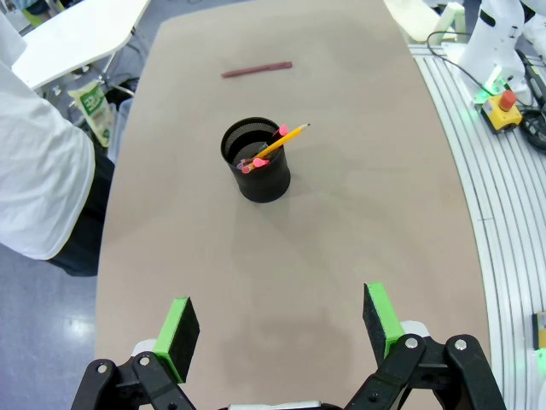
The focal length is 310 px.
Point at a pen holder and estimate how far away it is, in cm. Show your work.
Position in the image: (264, 184)
Edge pixels: (245, 120), (265, 202)
Span in pixels = √((265 − 245)² + (202 − 120)²) = 84 px
Physical span ≈ 12.2 cm
Distance = focal length × physical span / span in pixels = 310 × 12.2 / 84 = 45.0 cm
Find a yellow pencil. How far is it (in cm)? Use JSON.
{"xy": [279, 141], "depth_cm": 36.1}
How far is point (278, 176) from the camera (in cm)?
41.6
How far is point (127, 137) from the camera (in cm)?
55.6
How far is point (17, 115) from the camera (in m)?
0.406
